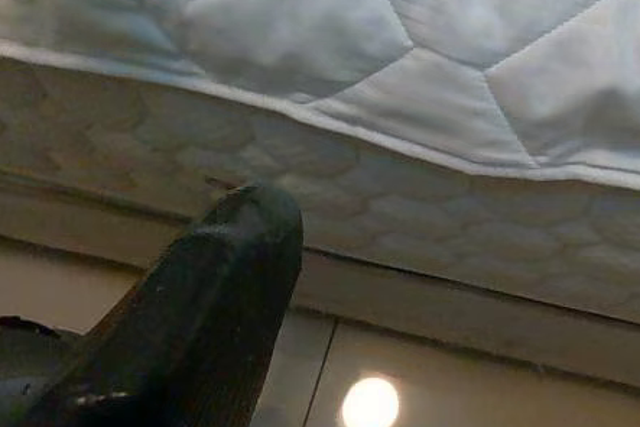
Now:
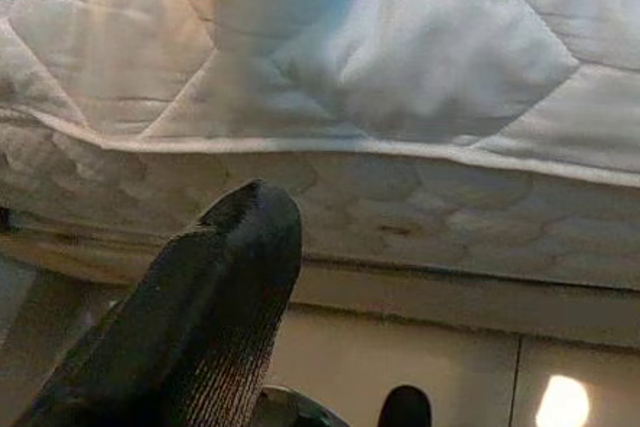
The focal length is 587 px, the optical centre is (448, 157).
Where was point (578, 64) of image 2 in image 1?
[412, 46]
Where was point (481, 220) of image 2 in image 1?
[307, 185]
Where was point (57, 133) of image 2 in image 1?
out of view
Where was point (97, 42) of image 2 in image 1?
out of view
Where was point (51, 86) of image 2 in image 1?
out of view
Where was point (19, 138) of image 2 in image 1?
out of view
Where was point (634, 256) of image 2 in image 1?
[443, 242]
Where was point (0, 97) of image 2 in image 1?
out of view
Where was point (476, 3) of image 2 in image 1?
out of view
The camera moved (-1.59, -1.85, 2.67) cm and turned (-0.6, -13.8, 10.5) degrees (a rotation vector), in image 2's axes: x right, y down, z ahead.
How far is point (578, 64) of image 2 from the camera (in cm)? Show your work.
Same point in image 1: (412, 46)
Lens distortion: small
Without the rotation = (412, 46) rotated by (0.6, 13.8, -10.5) degrees = (533, 34)
Parallax in x = 533 - 578 = -45 px
Pixels from centre = 533 - 448 = 85 px
Depth = (focal length * move right - pixels from centre * move ahead) / parallax = (587 * (-1.59) - 85 * 2.67) / (-45) = (-933.33 - 226.95) / (-45) = -1160.28 / (-45) = 25.8 cm
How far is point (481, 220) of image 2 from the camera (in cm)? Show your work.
Same point in image 1: (307, 185)
Lens distortion: small
Without the rotation = (307, 185) rotated by (0.6, 13.8, -10.5) degrees = (457, 190)
Parallax in y = 190 - 220 = -30 px
Pixels from centre = 190 - 157 = 33 px
Depth = (focal length * move down - pixels from centre * move ahead) / parallax = (587 * (-1.85) - 33 * 2.67) / (-30) = (-1085.95 - 88.11) / (-30) = -1174.06 / (-30) = 39.1 cm
